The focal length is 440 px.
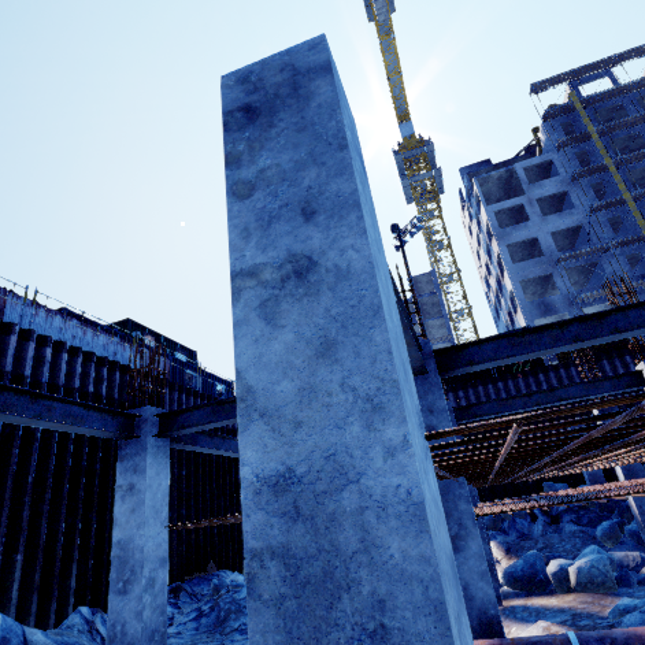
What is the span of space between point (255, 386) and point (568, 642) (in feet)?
14.9

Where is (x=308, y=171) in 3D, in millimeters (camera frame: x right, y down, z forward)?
(-60, -668, 1921)

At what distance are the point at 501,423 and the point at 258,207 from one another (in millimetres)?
1380

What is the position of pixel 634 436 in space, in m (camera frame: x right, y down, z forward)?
(2.17, 0.78, 3.02)

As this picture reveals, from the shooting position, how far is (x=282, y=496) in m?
1.46

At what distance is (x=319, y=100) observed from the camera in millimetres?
2054

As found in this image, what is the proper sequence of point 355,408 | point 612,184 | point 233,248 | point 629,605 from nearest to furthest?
point 355,408 → point 233,248 → point 629,605 → point 612,184

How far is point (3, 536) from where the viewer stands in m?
9.57

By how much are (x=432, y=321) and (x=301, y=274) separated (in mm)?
67388

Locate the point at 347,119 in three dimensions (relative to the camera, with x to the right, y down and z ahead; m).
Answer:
(0.12, -1.02, 2.18)

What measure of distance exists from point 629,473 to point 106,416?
14677 millimetres

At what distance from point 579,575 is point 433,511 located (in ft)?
32.8

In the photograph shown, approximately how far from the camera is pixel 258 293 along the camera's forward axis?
1.78m

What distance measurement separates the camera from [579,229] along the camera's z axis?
41661 millimetres

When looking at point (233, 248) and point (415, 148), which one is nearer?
point (233, 248)

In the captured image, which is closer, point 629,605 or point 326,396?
point 326,396

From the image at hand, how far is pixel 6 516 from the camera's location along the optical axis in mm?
9709

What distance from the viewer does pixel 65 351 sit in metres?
12.2

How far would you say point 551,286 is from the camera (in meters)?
43.3

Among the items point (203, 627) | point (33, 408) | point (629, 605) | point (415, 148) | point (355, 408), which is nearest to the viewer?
point (355, 408)

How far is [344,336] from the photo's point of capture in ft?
5.22

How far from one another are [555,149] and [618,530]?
40141 mm

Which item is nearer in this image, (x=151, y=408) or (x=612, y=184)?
(x=151, y=408)
